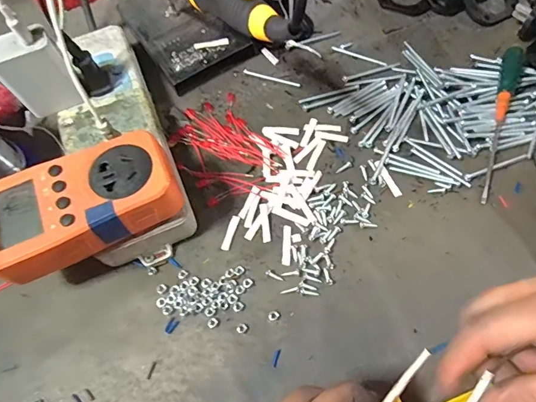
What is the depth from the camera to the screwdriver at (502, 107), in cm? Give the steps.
Edges: (513, 46), (487, 202)
Physical size across the line of sight ~ 13.2 cm
Size in the image = sqrt((513 - 487)**2 + (202 - 46)**2) = 158 px
Focal length ~ 400 px
Distance = focal length * physical size / size in the image = 400 * 13.2 / 158 = 33.4 cm
